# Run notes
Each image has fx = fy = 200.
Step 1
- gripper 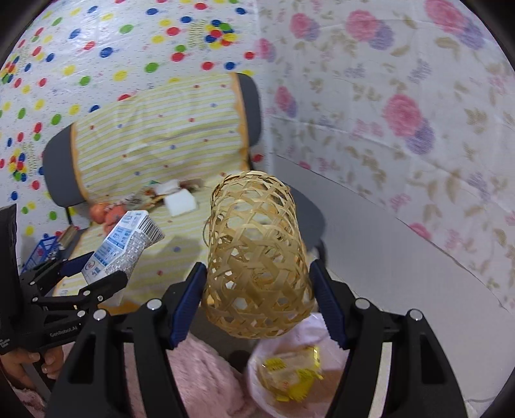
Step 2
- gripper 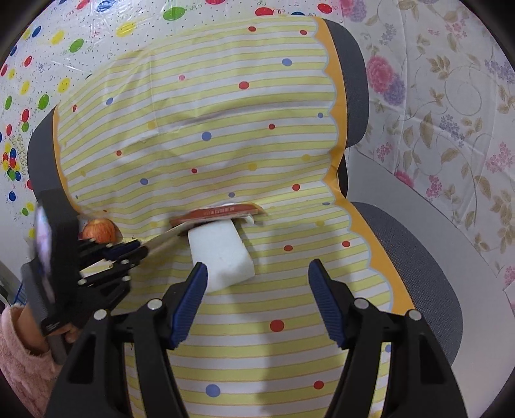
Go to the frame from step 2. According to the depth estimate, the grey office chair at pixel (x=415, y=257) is 8 inches from the camera.
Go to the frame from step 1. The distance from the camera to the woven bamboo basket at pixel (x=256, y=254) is 4 inches.
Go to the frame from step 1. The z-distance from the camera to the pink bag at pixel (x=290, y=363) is 14 inches.
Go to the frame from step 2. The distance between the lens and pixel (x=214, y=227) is 11 inches.
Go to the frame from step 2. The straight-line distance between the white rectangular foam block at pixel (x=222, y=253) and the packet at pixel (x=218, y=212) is 4 inches.
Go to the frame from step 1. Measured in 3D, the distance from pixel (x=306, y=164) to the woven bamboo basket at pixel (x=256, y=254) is 27 inches.
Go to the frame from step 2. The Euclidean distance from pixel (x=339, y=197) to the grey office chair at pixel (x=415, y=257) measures 7 inches.
